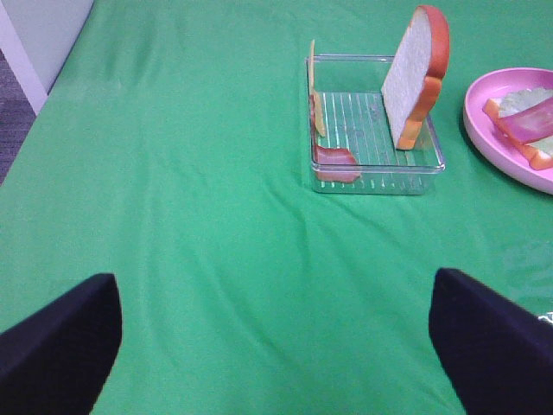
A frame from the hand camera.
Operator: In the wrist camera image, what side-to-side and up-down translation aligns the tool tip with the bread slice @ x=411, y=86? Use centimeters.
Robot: 15.3 centimeters to the right and 1.1 centimeters up to line up with the bread slice @ x=411, y=86.
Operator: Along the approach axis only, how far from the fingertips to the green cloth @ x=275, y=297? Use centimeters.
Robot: 22.2 centimeters along the approach axis.
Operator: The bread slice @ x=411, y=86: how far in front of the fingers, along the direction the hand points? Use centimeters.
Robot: Around 36.8 centimeters forward.
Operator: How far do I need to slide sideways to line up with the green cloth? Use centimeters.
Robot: Roughly 0.4 centimeters to the right for the green cloth.
